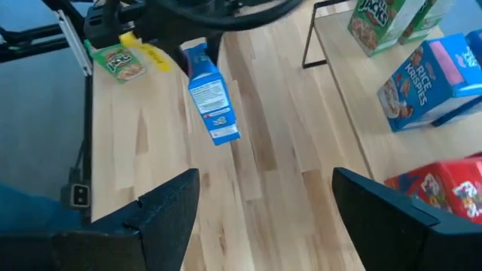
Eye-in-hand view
With sorted(objs, key=lambda o: o.x), would the red box at (444, 183) appear after or before a detection at the image's centre column?
[A] after [B] before
Answer: [A]
If the green box at (427, 17) were knocked straight sideways toward the closer of the photo's left and right edges, which edge would it head for, left or right?
[A] right [B] left
Answer: [A]
